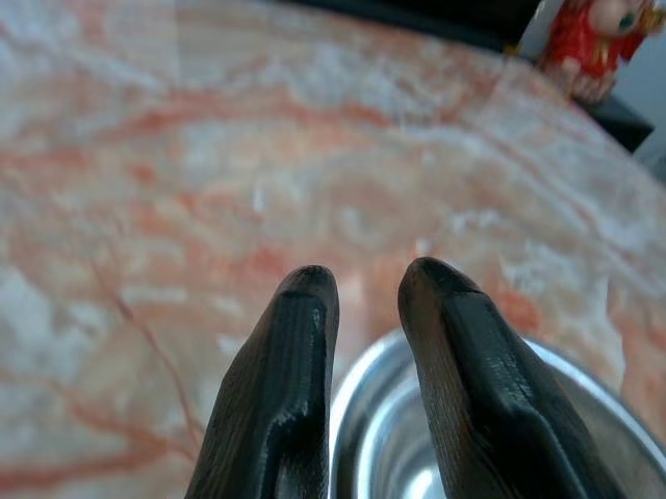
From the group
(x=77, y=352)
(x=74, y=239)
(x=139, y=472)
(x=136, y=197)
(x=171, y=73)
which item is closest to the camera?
(x=139, y=472)

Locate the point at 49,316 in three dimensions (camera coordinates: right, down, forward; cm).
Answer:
(-15.1, 3.6, 22.2)

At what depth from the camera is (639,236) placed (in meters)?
0.438

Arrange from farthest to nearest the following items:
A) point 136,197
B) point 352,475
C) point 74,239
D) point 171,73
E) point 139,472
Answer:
point 171,73, point 136,197, point 74,239, point 139,472, point 352,475

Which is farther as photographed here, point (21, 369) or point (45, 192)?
point (45, 192)

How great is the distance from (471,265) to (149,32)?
47.3 centimetres

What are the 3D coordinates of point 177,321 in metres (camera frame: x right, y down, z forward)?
(-0.088, 0.041, 0.237)

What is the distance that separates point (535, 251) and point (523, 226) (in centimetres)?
3.4

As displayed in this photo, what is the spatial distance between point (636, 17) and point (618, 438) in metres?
1.502

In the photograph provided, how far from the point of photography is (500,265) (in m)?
0.340

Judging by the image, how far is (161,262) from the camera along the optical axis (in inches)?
10.36

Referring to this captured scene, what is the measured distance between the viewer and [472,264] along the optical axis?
1.091 feet

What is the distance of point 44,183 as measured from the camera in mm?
290

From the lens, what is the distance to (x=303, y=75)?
52.2 cm

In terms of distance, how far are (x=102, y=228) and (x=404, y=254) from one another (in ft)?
0.687

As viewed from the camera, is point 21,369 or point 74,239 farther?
point 74,239

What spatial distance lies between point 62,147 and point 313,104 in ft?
0.820

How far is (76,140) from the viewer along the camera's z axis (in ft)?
1.088

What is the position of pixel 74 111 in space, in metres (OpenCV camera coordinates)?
(-0.224, -0.118, 0.361)

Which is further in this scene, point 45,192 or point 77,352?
point 45,192

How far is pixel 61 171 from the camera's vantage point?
11.93 inches

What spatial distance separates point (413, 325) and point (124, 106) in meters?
0.387

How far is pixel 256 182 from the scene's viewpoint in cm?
34.3
